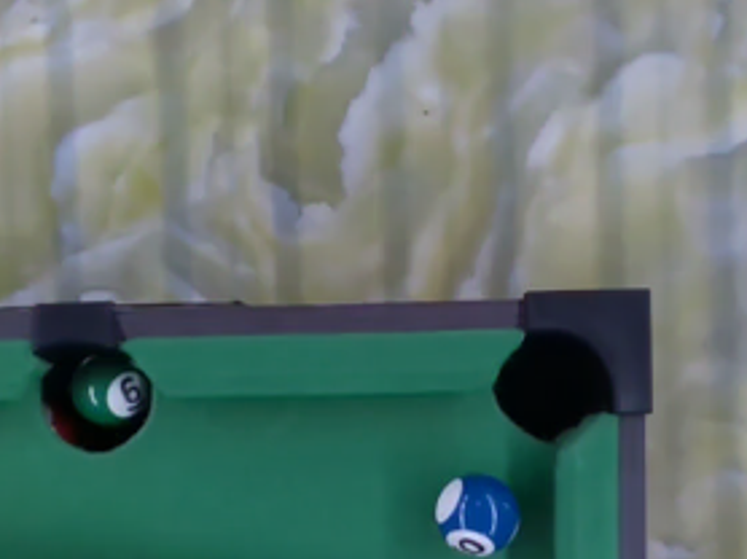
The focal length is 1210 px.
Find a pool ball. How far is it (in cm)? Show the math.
Location: (476, 503)
Endpoints: (436, 516), (517, 516)
Span in pixels = 517 − 436 = 81 px
Physical span ≈ 2.5 cm
Distance from the camera = focal length × physical span / span in pixels = 1210 × 2.5 / 81 = 37.3 cm
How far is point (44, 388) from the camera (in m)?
0.388
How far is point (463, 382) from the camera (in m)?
0.375
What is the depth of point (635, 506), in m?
0.376
